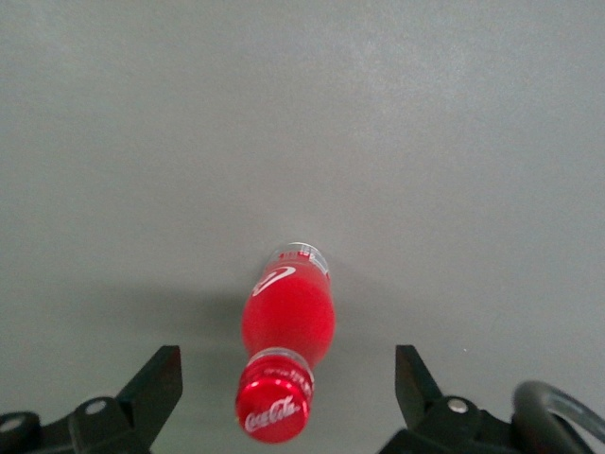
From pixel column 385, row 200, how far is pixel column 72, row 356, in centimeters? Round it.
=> 30 cm.
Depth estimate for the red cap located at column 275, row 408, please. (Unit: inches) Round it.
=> 5 in.
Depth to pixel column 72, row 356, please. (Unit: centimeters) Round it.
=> 32 cm.
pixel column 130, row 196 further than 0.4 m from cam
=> No.
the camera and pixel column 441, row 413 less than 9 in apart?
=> Yes.
